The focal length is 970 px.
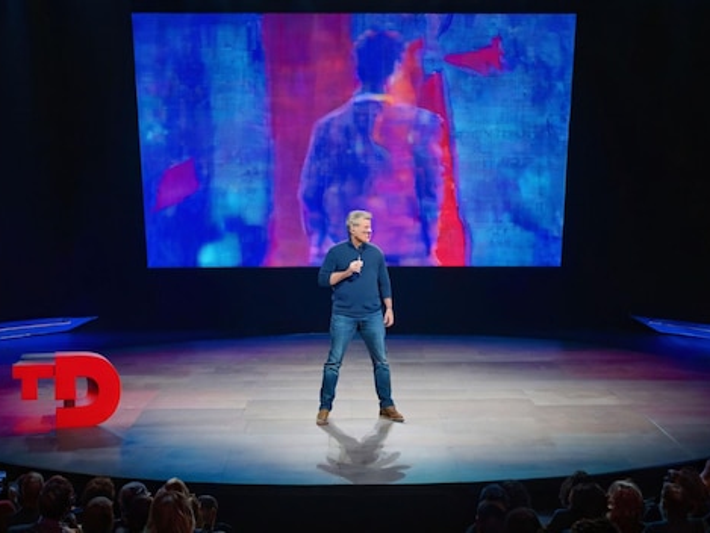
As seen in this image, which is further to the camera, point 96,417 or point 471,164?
point 471,164

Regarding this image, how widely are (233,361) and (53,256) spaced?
3.08 m

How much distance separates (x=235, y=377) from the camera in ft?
27.4

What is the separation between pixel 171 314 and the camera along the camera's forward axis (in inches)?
445

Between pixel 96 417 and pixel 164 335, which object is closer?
pixel 96 417

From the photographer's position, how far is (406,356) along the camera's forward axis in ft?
30.9

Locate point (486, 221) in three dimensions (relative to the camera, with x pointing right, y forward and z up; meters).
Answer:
(1.44, 10.56, 0.49)

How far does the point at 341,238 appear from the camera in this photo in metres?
10.5

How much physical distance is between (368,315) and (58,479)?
3.16 m

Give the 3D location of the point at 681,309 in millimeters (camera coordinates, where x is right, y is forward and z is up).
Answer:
(3691, 10917, -487)

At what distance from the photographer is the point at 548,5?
416 inches

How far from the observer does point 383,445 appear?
6094 millimetres

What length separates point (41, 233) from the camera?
35.7 feet

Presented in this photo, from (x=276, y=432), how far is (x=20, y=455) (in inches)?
63.5

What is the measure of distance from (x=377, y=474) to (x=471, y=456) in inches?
27.2

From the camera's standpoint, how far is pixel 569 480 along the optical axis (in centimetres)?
422

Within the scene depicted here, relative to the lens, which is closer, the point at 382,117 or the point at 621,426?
the point at 621,426

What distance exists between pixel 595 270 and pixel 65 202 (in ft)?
20.1

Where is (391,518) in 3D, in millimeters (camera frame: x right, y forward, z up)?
(198, 5262, -1372)

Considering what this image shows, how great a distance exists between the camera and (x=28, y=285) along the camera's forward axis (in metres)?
10.9

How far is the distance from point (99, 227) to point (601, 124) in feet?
19.1
